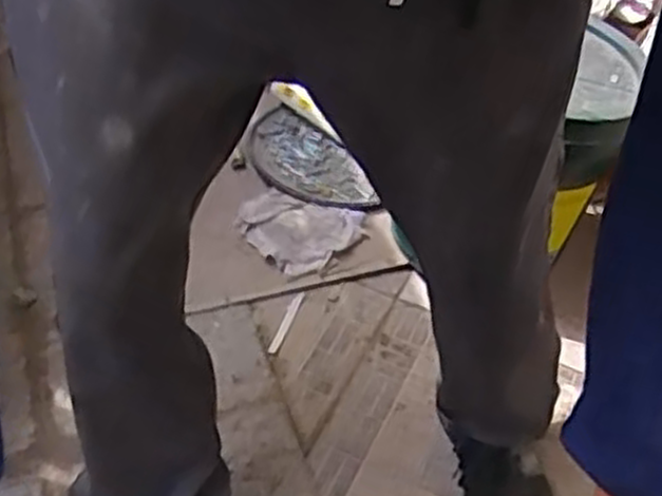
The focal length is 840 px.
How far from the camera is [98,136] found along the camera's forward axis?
55.5 centimetres

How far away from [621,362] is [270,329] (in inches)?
30.35

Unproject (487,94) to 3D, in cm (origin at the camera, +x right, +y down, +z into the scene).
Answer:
(11.5, -11.3, 62.0)

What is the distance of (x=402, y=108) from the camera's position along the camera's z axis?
629 millimetres

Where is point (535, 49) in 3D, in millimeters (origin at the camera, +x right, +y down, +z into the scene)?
(151, -146, 622)

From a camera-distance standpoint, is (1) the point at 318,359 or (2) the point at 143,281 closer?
(2) the point at 143,281

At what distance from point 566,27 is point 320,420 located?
2.020 feet

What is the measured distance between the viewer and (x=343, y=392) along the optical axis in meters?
1.104

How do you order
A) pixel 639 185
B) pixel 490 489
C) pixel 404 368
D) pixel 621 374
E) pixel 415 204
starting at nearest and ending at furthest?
pixel 639 185 < pixel 621 374 < pixel 415 204 < pixel 490 489 < pixel 404 368

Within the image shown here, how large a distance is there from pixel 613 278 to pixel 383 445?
2.216 feet

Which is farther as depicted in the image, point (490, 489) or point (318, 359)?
point (318, 359)

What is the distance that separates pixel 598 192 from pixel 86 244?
29.00 inches

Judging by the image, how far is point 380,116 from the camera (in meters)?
0.640

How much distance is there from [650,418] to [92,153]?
37.7cm

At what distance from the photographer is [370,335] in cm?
117.1

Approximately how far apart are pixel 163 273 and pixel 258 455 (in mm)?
466

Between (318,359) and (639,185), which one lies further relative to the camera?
(318,359)

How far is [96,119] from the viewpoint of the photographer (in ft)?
1.811

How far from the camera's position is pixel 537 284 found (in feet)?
2.389

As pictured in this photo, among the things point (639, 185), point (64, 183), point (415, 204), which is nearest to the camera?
point (639, 185)

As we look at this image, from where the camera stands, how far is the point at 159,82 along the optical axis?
1.867 feet

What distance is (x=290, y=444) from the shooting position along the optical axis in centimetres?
104.6

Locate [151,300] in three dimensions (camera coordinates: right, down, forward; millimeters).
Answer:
(-134, 39, 624)
